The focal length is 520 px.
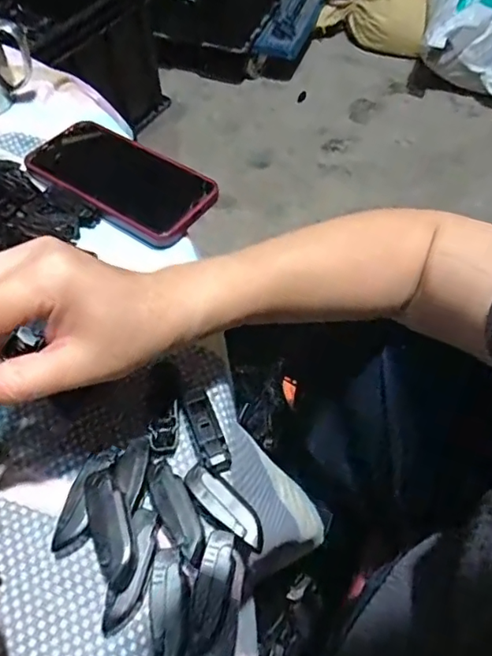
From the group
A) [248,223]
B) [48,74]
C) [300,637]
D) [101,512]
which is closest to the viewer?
[101,512]

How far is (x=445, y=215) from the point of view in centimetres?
34.5

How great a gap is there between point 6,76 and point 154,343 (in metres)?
0.401

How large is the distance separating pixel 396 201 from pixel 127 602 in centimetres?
152.2

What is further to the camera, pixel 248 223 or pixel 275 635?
pixel 248 223

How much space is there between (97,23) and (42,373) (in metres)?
1.083

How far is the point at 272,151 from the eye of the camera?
5.454 feet

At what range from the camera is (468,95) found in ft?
5.891

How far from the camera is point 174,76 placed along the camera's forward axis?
5.999 ft

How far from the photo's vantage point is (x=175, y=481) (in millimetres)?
299

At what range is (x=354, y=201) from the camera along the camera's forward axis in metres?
1.604

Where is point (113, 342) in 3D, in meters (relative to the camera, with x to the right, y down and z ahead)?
(-0.060, 0.006, 0.241)

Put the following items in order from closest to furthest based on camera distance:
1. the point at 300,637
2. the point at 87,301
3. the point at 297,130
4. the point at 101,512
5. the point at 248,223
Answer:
the point at 87,301 < the point at 101,512 < the point at 300,637 < the point at 248,223 < the point at 297,130

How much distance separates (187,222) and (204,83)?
64.94 inches

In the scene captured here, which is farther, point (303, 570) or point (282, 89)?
point (282, 89)

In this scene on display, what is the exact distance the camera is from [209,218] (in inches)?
60.00

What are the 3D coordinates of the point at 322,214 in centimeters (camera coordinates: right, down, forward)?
(24.0, -35.7, 160.7)

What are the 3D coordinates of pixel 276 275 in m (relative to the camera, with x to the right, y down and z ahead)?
(0.018, -0.031, 0.302)

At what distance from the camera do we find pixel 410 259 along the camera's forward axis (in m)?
0.333

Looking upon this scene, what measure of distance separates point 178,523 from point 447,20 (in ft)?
6.106

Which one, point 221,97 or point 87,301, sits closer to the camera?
point 87,301

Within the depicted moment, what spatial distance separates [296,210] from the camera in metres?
1.569

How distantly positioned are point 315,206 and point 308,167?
5.46 inches
